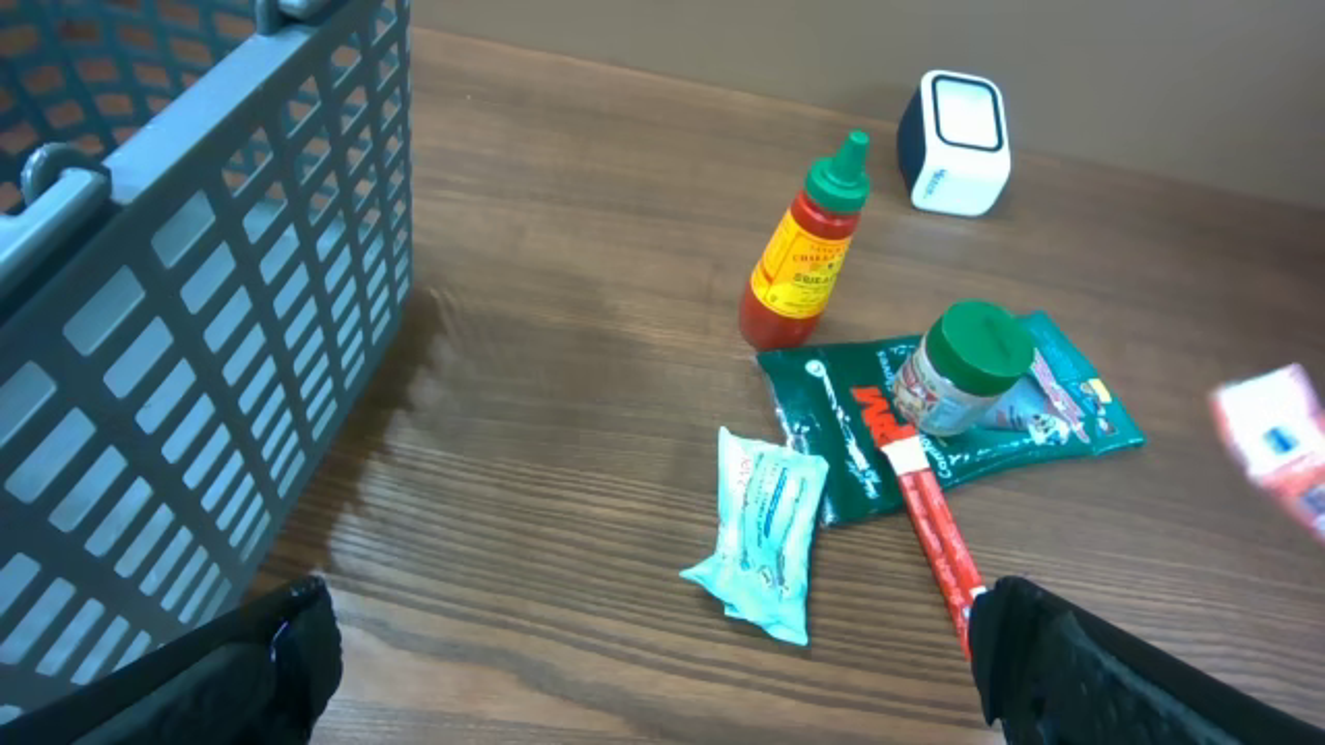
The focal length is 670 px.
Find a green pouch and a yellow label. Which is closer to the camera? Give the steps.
Green pouch: at (1061, 421), depth ≈ 51.9 cm
Yellow label: at (793, 278), depth ≈ 46.8 cm
Compare the depths: 46.8 < 51.9
Answer: yellow label
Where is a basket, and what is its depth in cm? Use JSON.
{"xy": [203, 114], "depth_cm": 18.9}
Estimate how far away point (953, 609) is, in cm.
42.5
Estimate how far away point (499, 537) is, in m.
0.408
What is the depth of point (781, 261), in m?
0.468
